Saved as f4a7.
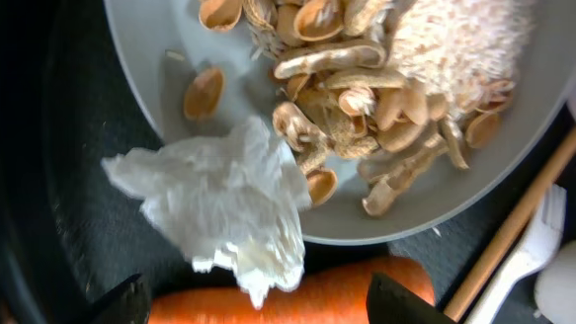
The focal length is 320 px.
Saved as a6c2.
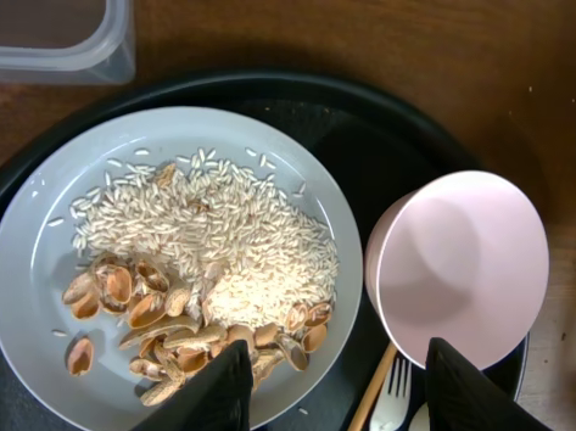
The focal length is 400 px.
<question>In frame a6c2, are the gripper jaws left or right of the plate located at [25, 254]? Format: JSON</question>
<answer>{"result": "right"}</answer>
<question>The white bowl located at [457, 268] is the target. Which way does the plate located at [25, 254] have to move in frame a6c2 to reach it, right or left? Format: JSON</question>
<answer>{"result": "right"}</answer>
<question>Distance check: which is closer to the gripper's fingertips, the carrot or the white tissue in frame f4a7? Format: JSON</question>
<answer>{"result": "white tissue"}</answer>
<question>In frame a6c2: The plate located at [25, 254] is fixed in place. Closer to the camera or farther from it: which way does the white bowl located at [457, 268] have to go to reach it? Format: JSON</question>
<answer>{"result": "closer"}</answer>
